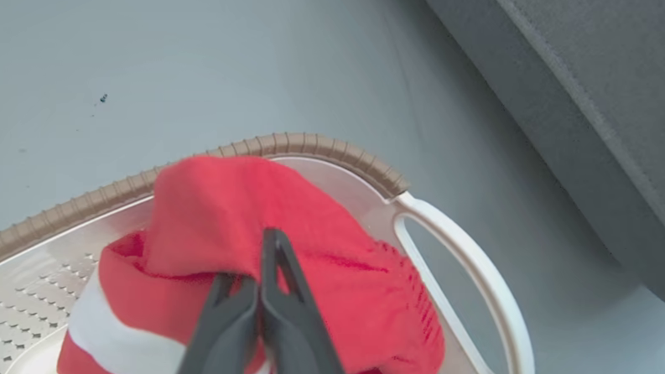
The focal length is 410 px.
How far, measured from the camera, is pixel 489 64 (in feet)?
1.30

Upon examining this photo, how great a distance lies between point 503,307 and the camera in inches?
7.28

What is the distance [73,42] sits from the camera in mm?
344

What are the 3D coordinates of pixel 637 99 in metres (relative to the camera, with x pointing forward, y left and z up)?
(0.290, -0.193, 0.055)

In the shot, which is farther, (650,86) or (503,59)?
(503,59)

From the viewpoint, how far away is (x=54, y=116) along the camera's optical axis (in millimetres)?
319

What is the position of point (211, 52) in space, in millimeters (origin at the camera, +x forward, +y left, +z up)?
(381, 113, 127)

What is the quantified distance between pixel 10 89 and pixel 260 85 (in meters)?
0.22

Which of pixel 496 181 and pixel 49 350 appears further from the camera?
pixel 496 181

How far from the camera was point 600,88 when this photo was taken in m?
0.31

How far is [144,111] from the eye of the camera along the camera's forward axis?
0.34 metres

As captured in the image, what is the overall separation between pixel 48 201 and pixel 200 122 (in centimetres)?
14.2

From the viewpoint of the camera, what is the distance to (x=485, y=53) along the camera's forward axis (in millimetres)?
391

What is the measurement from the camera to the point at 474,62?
421 mm

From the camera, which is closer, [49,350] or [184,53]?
[49,350]

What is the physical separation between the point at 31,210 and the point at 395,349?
31.3 centimetres

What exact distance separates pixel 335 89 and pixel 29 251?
0.30m

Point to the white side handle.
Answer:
[471, 275]
